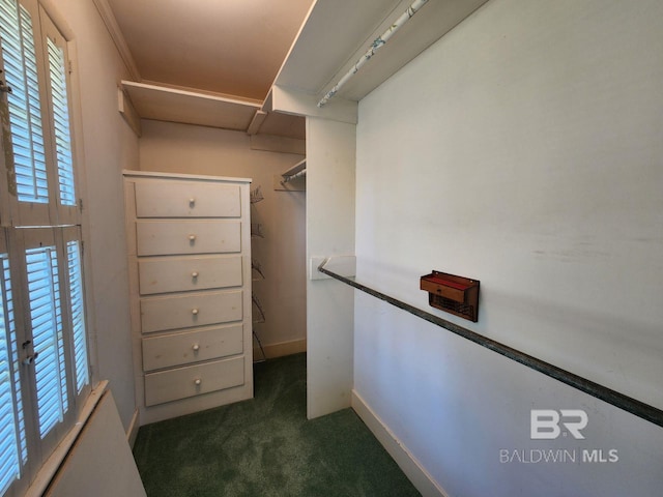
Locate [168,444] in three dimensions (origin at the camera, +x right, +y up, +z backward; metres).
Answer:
(-1.02, -1.23, -1.68)

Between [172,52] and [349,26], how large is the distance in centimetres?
133

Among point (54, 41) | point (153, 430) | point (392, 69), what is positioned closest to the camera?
point (54, 41)

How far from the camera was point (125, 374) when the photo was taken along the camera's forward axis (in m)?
1.61

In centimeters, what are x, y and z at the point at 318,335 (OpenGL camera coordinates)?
(-9, -61, -186)

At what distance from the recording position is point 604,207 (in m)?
0.71

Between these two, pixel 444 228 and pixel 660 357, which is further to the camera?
pixel 444 228

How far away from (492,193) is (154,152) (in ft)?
8.15

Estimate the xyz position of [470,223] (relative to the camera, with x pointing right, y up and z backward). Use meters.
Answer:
(0.56, 0.10, -1.07)

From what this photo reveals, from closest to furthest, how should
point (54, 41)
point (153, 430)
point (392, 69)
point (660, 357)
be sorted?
point (660, 357) < point (54, 41) < point (392, 69) < point (153, 430)

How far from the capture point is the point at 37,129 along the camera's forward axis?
780 mm

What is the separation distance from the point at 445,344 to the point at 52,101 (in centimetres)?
171

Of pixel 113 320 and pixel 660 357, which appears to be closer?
pixel 660 357

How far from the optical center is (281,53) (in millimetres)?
1773

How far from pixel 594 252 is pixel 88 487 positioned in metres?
1.65

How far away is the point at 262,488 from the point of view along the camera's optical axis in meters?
1.41

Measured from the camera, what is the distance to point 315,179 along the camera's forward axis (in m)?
1.75

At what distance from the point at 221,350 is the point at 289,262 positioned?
1.06 m

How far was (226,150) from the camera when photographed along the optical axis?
2449mm

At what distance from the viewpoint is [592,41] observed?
2.34 feet

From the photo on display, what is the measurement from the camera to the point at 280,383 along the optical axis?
7.56 ft

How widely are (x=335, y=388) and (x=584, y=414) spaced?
1.49 m
